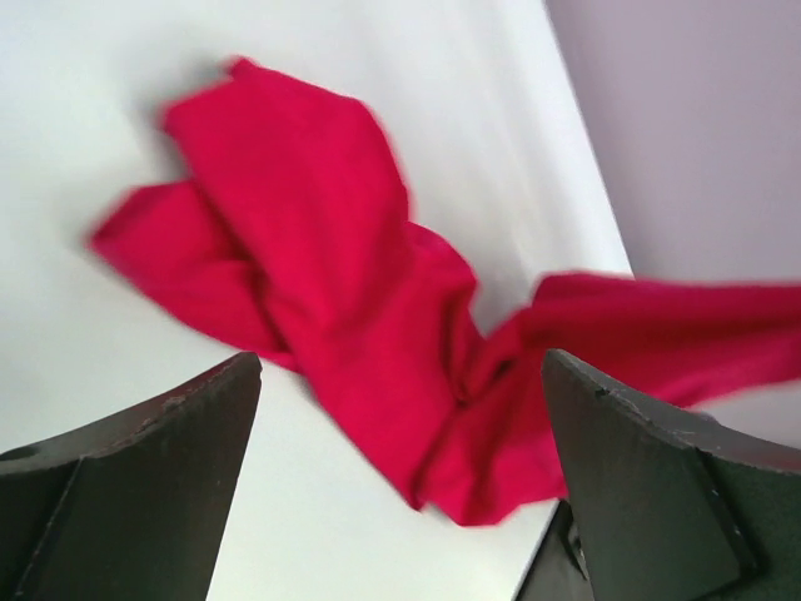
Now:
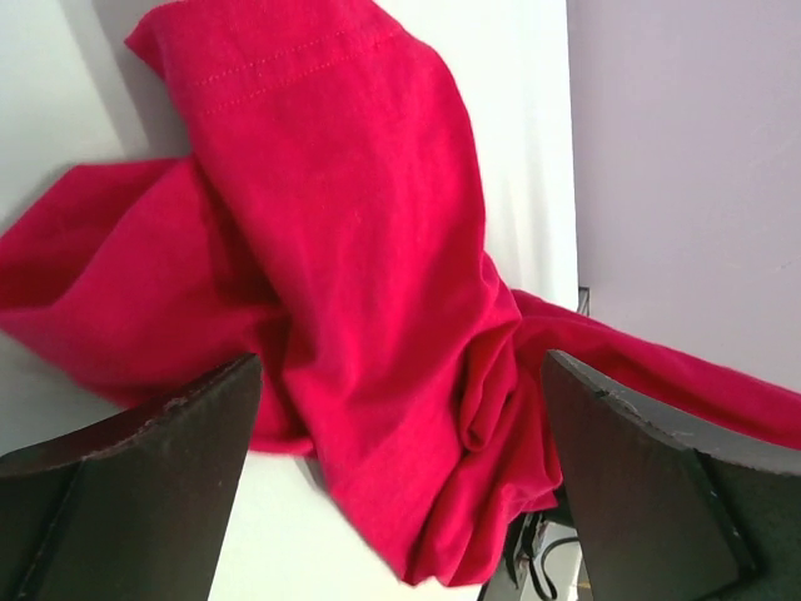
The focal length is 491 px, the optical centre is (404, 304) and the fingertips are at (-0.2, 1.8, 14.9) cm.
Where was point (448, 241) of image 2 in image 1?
[384, 219]
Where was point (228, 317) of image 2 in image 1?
[223, 264]
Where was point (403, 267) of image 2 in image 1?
[346, 237]
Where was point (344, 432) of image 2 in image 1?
[324, 357]
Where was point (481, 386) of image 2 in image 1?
[460, 345]
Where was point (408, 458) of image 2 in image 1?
[397, 394]
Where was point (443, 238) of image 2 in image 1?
[380, 218]
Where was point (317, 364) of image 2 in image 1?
[290, 302]
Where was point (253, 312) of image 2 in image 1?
[238, 264]
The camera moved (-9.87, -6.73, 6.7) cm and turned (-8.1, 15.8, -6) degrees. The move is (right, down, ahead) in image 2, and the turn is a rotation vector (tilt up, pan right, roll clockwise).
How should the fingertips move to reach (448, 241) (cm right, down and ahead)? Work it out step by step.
Match in image 1: (384, 219)
Lens distortion: small
With the camera's turn undone = (384, 219) rotated by (8.1, -15.8, 6) degrees = (254, 129)
Parallax in x = 254 - 448 = -194 px
Pixels from centre = 254 - 404 = -150 px
Depth = (focal length * move right - pixels from centre * move ahead) / parallax = (491 * (-9.87) - (-150) * 6.7) / (-194) = (-4846.17 - (-1005)) / (-194) = -3841.17 / (-194) = 19.8 cm
Right of the camera = (x - centre x) * depth / focal length = (448 - 404) * 19.8 / 491 = 1.8 cm
Down from the camera = (y - centre y) * depth / focal length = (241 - 304) * 19.8 / 491 = -2.5 cm
Offset = (right, down, depth) - fingertips = (1.8, -2.5, 19.8) - (-0.2, 1.8, 14.9) = (2.0, -4.3, 4.9) cm
Is that point where the fingertips would close? no
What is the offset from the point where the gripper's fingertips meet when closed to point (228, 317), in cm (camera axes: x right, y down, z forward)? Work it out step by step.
Match in image 1: (223, 264)
Lens distortion: small
With the camera's turn undone = (223, 264) rotated by (8.1, -15.8, 6) degrees = (49, 150)
Parallax in x = 49 - 228 = -179 px
Pixels from centre = 49 - 404 = -355 px
Depth = (focal length * move right - pixels from centre * move ahead) / parallax = (491 * (-9.87) - (-355) * 6.7) / (-179) = (-4846.17 - (-2378.5)) / (-179) = -2467.67 / (-179) = 13.8 cm
Right of the camera = (x - centre x) * depth / focal length = (228 - 404) * 13.8 / 491 = -4.9 cm
Down from the camera = (y - centre y) * depth / focal length = (317 - 304) * 13.8 / 491 = 0.4 cm
Offset = (right, down, depth) - fingertips = (-4.9, 0.4, 13.8) - (-0.2, 1.8, 14.9) = (-4.7, -1.4, -1.1) cm
Is that point where the fingertips would close? no
